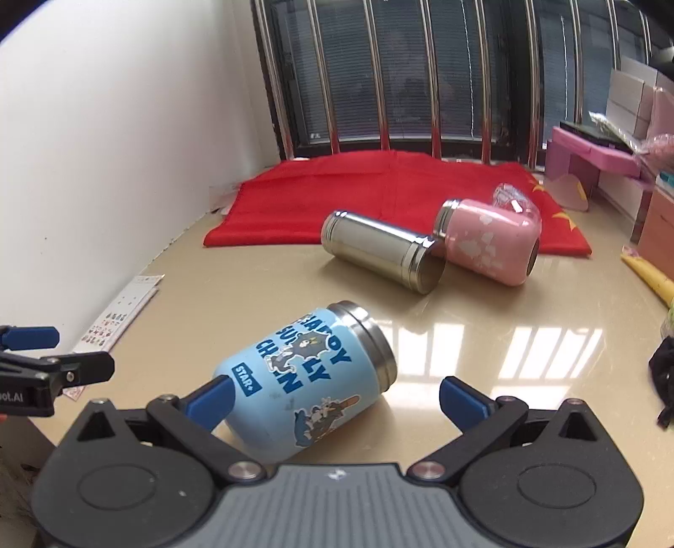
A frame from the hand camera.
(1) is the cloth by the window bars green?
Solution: No, it's red.
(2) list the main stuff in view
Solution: gripper, blue printed cup, silver cylinder, pink container, cloth, table, window bars, boxes
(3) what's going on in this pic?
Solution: A robot gripper is facing a glossy table with several containers lying on their sides, in front of a barred window.
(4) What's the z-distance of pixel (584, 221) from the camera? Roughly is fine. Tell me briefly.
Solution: 18 inches or so.
